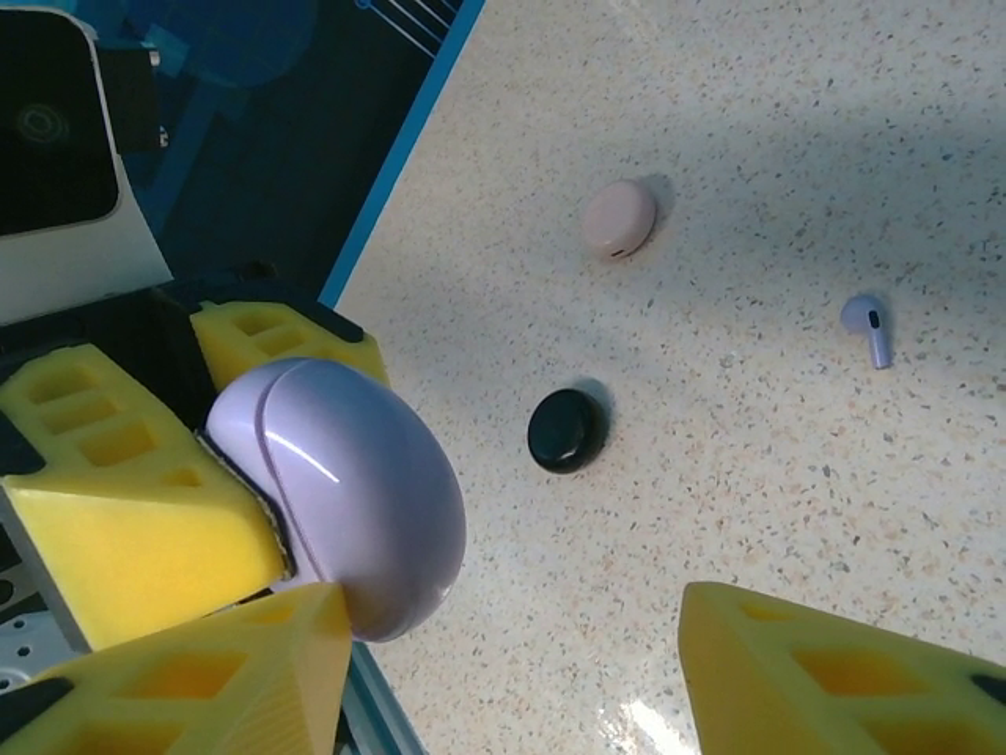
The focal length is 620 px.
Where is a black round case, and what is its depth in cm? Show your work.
Pixel: (563, 430)
Endpoints: (547, 470), (586, 392)
Size in pixels = sqrt((586 - 547)^2 + (470 - 392)^2) = 87 px
True size ≈ 4.8 cm
Depth = focal length * true size / size in pixels = 620 * 4.8 / 87 = 34.2 cm
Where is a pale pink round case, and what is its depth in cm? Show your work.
Pixel: (616, 220)
Endpoints: (588, 250), (649, 189)
Size in pixels = sqrt((649 - 588)^2 + (250 - 189)^2) = 86 px
True size ≈ 5.0 cm
Depth = focal length * true size / size in pixels = 620 * 5.0 / 86 = 36.0 cm
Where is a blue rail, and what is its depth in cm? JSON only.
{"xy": [393, 172], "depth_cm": 68.2}
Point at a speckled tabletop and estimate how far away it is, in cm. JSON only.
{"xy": [788, 521], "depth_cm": 25.9}
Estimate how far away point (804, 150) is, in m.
0.310
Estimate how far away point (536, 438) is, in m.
0.353
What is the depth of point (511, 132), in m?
0.516
